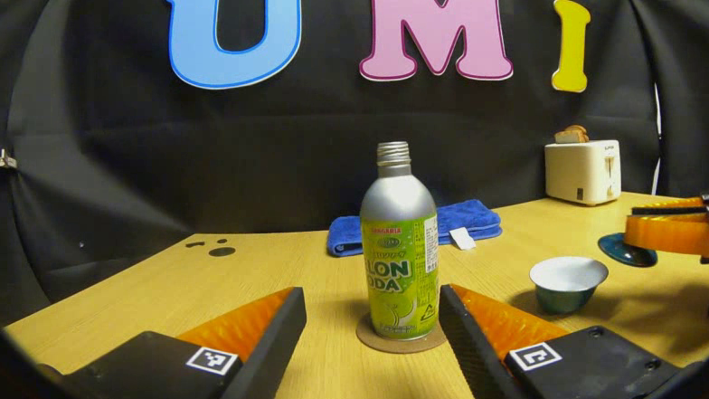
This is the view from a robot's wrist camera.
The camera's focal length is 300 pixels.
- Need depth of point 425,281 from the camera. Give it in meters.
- 0.224 meters
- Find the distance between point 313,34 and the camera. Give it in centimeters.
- 46.8 centimeters
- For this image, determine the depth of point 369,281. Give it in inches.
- 9.5 inches
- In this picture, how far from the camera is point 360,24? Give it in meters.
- 0.470 meters
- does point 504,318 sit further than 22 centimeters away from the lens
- no
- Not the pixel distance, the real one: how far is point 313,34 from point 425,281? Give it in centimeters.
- 51.6 centimeters
